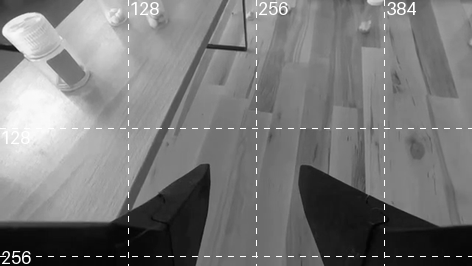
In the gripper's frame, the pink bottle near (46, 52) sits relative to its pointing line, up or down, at 53 millimetres up.
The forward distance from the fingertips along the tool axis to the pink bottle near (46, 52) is 107 millimetres.
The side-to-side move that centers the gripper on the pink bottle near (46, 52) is 166 millimetres left.
